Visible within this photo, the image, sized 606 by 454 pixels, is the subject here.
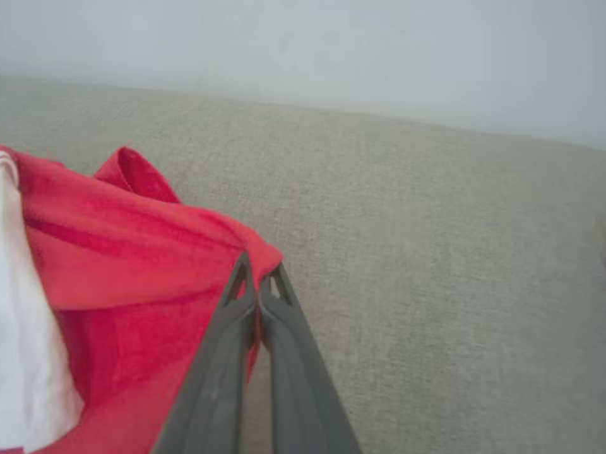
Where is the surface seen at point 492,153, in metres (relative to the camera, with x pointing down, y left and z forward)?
(-0.062, -0.158, 0.279)

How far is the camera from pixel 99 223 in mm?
131

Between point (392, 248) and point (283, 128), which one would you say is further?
point (283, 128)

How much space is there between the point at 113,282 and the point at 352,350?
0.395ft

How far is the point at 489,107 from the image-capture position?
1.417 feet

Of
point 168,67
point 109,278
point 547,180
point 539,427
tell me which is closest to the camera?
point 109,278

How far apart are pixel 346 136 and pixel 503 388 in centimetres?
21.0

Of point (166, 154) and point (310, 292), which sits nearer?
point (310, 292)

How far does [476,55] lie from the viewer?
388 mm

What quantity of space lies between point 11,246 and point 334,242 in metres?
0.163

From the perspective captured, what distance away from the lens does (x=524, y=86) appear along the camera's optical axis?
407mm

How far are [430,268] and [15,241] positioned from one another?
0.697 feet

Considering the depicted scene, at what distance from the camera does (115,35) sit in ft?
1.329

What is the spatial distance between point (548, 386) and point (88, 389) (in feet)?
0.725

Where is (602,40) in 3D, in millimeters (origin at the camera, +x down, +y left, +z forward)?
(-202, -323, 358)

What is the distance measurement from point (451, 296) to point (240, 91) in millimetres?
397

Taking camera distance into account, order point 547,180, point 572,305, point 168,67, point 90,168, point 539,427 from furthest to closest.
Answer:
point 168,67, point 547,180, point 90,168, point 572,305, point 539,427

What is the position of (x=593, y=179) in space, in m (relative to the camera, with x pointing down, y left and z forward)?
(-0.039, -0.237, 0.271)

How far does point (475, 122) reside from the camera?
44.9 centimetres

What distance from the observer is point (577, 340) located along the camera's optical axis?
0.578 feet

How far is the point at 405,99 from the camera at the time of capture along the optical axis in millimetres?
436

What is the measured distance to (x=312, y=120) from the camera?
0.960ft

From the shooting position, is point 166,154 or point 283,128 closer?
point 166,154
